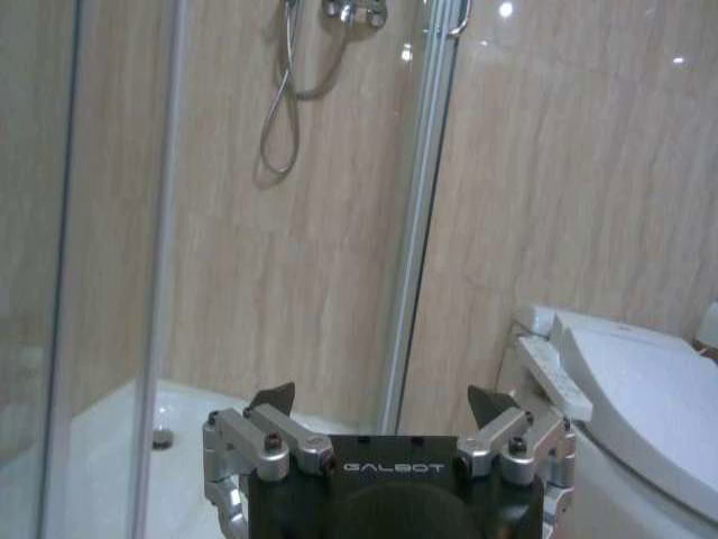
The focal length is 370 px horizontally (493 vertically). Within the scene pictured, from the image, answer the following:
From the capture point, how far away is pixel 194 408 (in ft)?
4.031

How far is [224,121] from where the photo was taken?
1.219 metres

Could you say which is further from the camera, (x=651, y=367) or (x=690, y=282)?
(x=690, y=282)

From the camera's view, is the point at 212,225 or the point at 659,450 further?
the point at 212,225

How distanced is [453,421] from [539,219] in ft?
2.010

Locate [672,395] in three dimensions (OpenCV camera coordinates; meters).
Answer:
(0.694, 0.214, 0.837)

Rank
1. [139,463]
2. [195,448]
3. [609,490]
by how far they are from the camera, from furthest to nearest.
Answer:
[195,448] > [609,490] > [139,463]

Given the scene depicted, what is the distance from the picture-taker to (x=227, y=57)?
3.955ft

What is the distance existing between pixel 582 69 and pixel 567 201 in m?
0.339

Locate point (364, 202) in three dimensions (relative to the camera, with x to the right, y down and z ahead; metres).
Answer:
(-0.011, -0.174, 1.251)

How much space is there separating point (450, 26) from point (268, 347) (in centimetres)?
92.7

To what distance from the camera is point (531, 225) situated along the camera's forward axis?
1281mm

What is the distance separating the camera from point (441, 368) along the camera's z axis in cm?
130.7

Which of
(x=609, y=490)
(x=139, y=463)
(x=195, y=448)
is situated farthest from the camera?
(x=195, y=448)

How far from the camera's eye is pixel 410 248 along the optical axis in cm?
85.4

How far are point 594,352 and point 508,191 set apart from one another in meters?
0.506

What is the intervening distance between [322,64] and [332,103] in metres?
0.101

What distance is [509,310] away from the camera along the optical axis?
1297 millimetres

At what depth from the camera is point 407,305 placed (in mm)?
866

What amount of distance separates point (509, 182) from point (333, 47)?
68.8 cm

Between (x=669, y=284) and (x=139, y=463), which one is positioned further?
(x=669, y=284)

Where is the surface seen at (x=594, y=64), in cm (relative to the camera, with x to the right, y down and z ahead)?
(77.4, -52.8, 125.7)

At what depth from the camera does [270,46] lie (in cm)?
121.0
